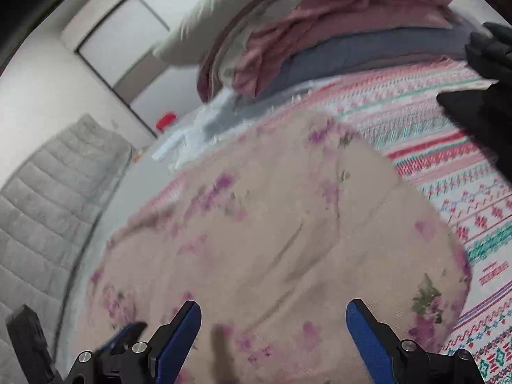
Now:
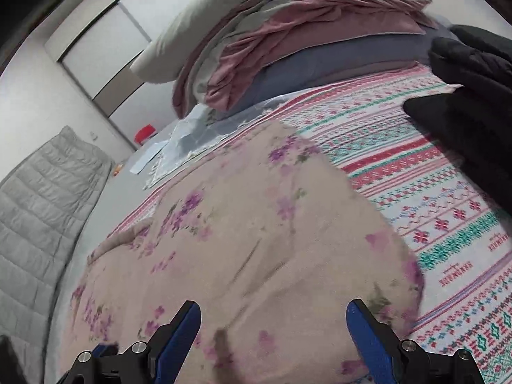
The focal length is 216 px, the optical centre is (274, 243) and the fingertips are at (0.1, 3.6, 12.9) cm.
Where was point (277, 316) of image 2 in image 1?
[322, 306]
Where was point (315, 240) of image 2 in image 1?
[362, 225]
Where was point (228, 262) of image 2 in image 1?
[267, 245]
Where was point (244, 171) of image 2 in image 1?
[281, 153]
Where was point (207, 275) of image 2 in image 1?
[243, 258]
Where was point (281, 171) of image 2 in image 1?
[323, 154]
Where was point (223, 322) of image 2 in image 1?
[261, 310]
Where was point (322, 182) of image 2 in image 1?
[367, 167]
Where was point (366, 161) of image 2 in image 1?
[405, 151]
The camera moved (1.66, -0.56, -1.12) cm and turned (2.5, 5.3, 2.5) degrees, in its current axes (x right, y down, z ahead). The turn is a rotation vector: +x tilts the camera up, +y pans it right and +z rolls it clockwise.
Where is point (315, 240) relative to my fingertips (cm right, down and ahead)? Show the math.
Match in image 1: (362, 225)
Lens distortion: too large to triangulate
Estimated depth ≈ 14.6 cm
Right of the camera = (x − centre x) × depth / focal length = (315 − 274) × 14.6 / 216 = 2.8 cm
Down from the camera = (y − centre y) × depth / focal length = (240 − 243) × 14.6 / 216 = -0.2 cm
Offset = (right, down, depth) − fingertips = (2.8, -0.2, 14.6) − (0.1, 3.6, 12.9) = (2.7, -3.8, 1.7) cm
Between the fingers? no
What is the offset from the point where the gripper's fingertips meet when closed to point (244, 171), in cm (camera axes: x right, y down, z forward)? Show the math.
Match in image 1: (281, 153)
Lens distortion: too large to triangulate
Estimated depth ≈ 22.6 cm
Right of the camera ≈ -3.2 cm
Down from the camera ≈ -7.9 cm
Offset = (right, down, depth) − fingertips = (-3.2, -7.9, 22.6) − (0.1, 3.6, 12.9) = (-3.3, -11.5, 9.7) cm
Between the fingers? no
